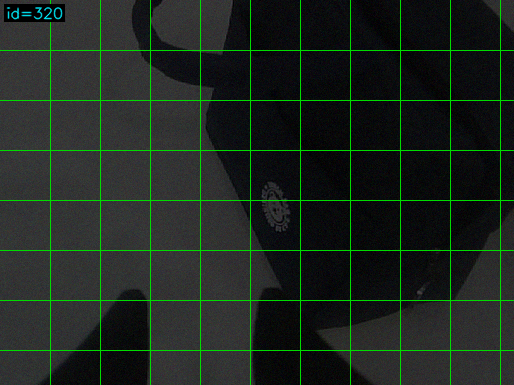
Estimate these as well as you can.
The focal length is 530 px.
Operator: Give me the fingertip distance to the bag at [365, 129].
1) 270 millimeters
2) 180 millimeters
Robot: 2) 180 millimeters
